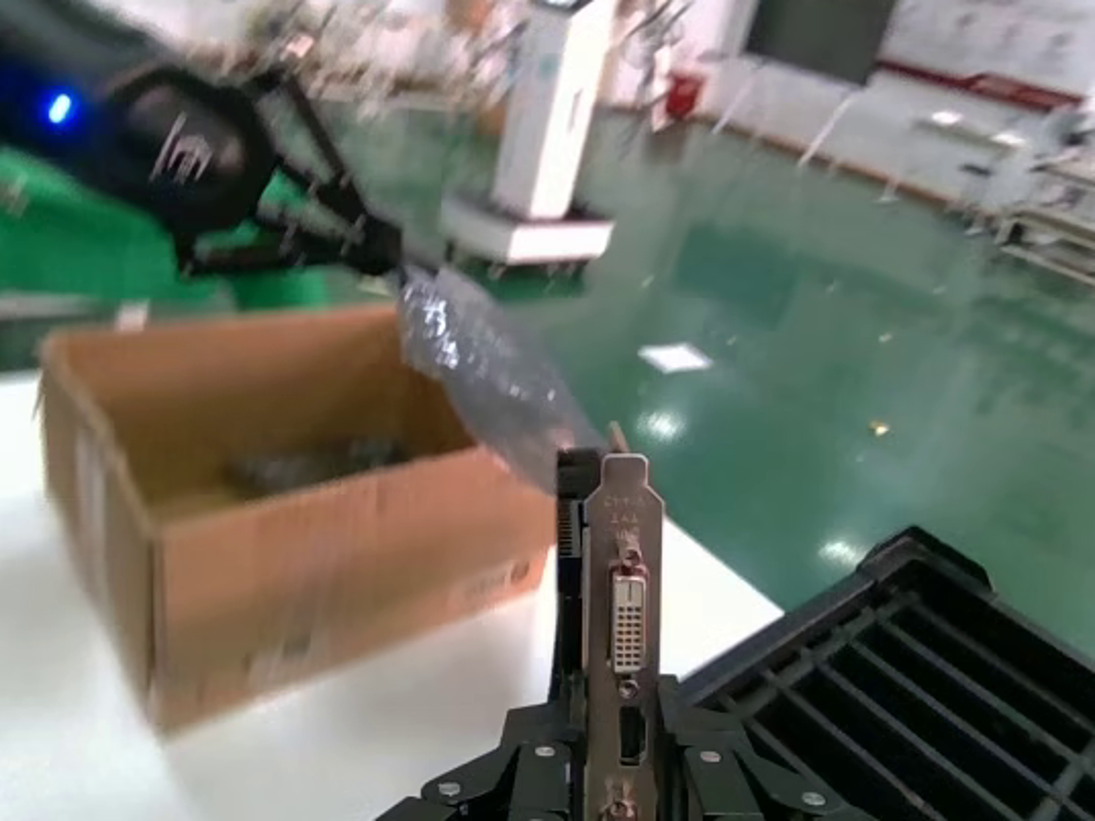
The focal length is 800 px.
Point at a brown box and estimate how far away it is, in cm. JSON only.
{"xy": [233, 595], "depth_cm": 47.0}
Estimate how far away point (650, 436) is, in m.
2.508
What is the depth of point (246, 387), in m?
0.673
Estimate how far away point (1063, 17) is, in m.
6.215
